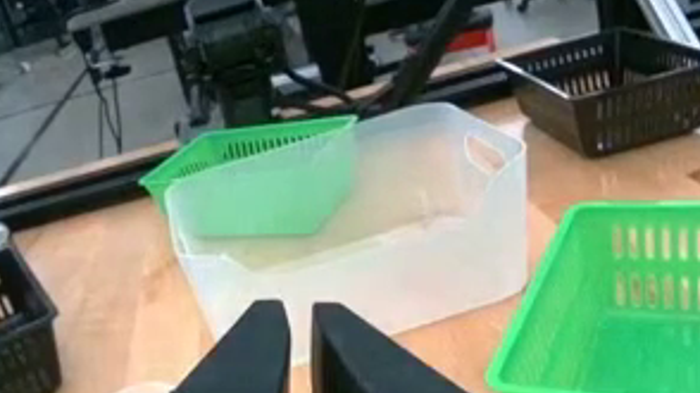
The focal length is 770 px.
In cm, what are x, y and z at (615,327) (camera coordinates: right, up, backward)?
(13.0, -6.6, -40.9)

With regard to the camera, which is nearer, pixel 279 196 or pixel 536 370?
pixel 536 370

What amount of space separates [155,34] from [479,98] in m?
0.589

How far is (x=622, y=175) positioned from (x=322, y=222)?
207 millimetres

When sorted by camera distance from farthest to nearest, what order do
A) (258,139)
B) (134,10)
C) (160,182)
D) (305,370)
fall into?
(134,10)
(258,139)
(160,182)
(305,370)

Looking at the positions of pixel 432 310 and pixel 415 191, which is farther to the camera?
pixel 415 191

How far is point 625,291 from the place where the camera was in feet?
1.353

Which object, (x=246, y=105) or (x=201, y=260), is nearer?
(x=201, y=260)

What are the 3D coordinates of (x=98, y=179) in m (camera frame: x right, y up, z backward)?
(-0.268, 0.018, -0.792)

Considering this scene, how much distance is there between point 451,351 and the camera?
417 mm

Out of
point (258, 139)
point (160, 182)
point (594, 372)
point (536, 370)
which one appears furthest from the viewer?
point (258, 139)

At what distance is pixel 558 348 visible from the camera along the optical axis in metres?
0.364

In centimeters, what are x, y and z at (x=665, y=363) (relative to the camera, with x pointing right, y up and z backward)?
(14.1, -7.6, -37.6)

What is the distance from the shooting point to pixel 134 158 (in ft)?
2.752

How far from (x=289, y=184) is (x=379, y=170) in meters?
0.065

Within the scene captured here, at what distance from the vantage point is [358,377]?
8.1 centimetres

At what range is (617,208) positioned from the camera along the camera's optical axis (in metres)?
0.402

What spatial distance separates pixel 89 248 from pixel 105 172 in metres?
0.159

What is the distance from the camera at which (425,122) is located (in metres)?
0.534

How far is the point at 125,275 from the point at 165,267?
0.113 ft

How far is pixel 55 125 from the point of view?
15.437ft

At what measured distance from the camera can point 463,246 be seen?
43.4 centimetres

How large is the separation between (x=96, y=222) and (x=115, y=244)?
7.6cm
